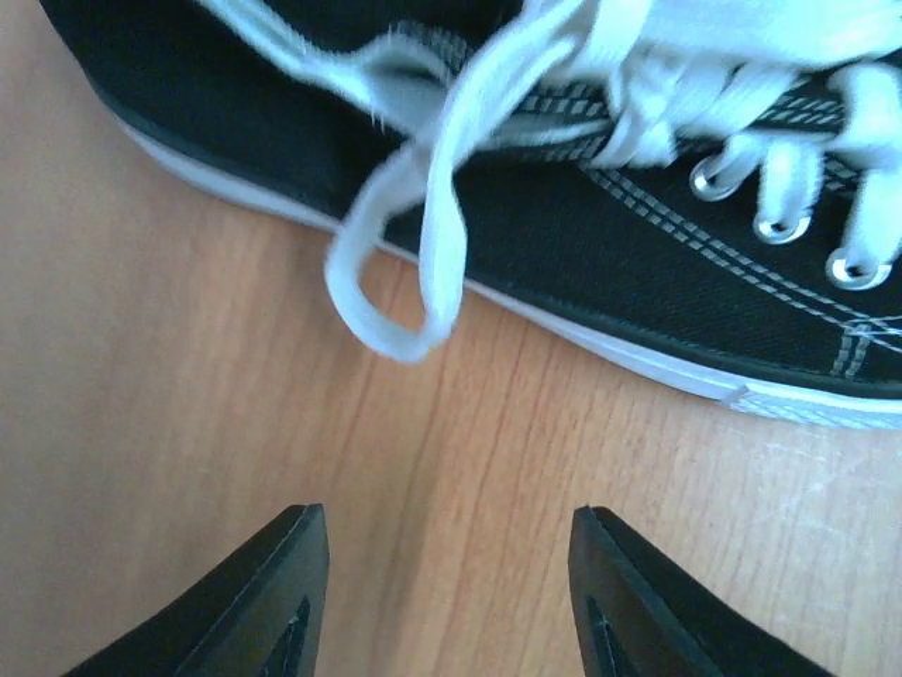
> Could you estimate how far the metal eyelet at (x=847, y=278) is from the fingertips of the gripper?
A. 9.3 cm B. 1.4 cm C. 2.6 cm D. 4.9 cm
A.
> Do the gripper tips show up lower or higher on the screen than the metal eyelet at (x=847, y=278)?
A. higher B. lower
B.
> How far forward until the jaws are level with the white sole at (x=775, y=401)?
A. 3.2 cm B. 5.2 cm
A.
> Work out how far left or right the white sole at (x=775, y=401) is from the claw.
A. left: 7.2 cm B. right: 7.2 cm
B.
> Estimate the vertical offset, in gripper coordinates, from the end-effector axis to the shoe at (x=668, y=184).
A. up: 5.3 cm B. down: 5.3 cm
A.
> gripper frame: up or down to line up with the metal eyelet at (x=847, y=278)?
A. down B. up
B.
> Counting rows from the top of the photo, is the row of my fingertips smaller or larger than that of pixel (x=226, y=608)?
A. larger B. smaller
B.
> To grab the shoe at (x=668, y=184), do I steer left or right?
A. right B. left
A.
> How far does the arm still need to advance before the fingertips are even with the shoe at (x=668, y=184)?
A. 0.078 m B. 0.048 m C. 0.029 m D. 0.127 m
B.
